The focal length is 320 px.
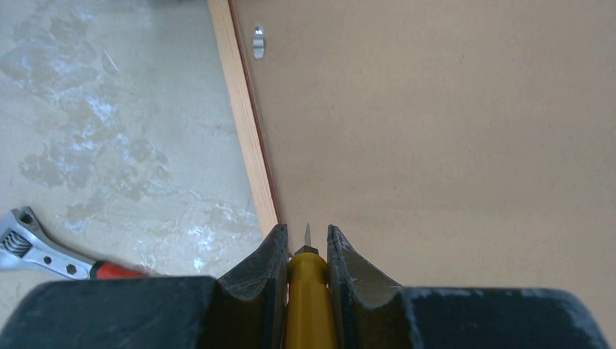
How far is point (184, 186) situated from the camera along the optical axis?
0.830 feet

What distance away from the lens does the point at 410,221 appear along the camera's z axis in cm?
23.9

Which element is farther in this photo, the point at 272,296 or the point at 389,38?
the point at 389,38

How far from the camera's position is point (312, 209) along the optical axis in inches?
9.51

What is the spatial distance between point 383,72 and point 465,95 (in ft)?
0.20

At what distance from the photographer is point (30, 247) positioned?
0.835ft

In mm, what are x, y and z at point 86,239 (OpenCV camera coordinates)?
(-193, 51, 263)

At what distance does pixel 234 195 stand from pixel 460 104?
183 millimetres

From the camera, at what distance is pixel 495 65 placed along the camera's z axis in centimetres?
22.2

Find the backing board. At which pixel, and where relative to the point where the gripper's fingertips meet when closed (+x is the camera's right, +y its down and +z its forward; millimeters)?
[435, 145], offset (91, -51, 83)

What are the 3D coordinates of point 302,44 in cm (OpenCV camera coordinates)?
(-0.8, -9.7, 22.7)

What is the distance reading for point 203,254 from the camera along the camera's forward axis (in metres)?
0.26

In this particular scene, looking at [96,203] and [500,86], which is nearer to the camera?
[500,86]

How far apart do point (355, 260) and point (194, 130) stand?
0.19 m

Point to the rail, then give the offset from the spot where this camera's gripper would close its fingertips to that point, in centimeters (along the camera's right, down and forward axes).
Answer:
[243, 123], offset (-5.1, -6.7, 8.7)

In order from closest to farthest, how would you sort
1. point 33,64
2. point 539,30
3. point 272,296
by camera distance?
point 272,296 → point 539,30 → point 33,64

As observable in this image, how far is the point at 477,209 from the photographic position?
235 mm

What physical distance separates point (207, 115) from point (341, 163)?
4.34 inches

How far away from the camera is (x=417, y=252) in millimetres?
242
